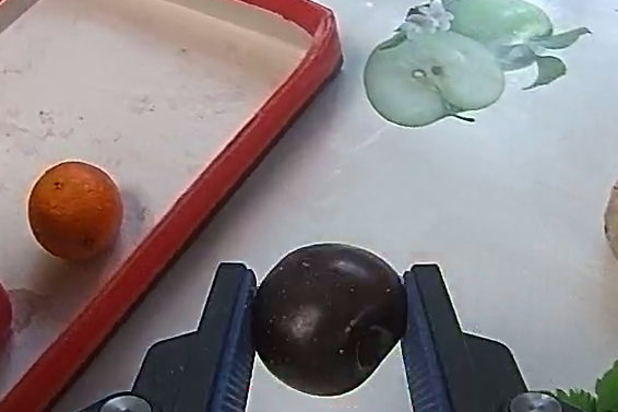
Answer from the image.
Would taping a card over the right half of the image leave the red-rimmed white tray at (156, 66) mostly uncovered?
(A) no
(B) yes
(B) yes
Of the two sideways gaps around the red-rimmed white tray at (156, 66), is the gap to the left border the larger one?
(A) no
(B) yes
(A) no
